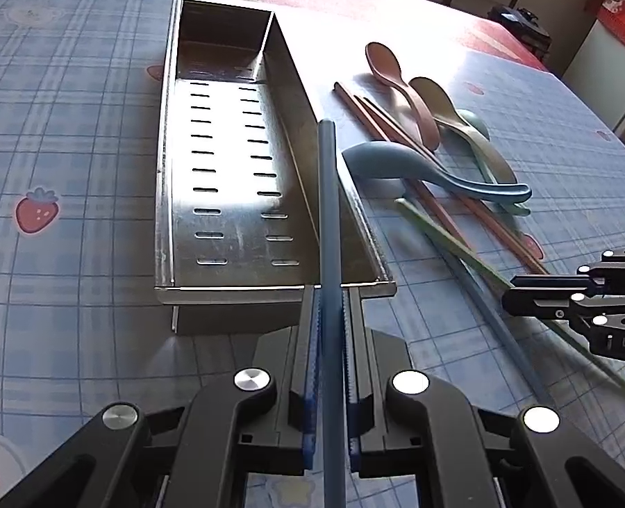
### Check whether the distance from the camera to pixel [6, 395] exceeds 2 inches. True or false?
True.

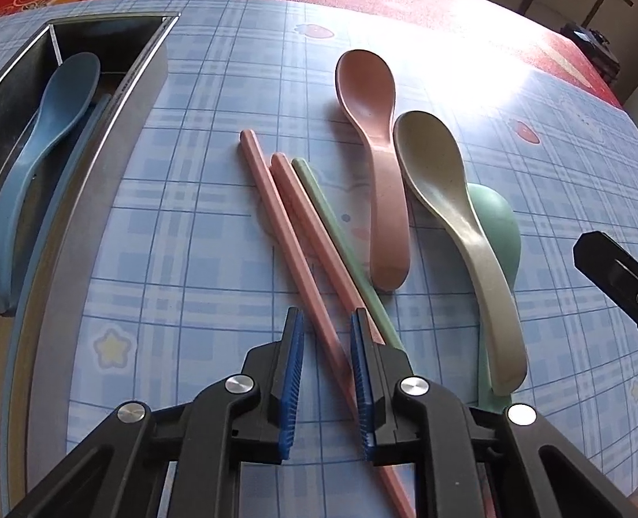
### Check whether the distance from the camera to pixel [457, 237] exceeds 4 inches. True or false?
True.

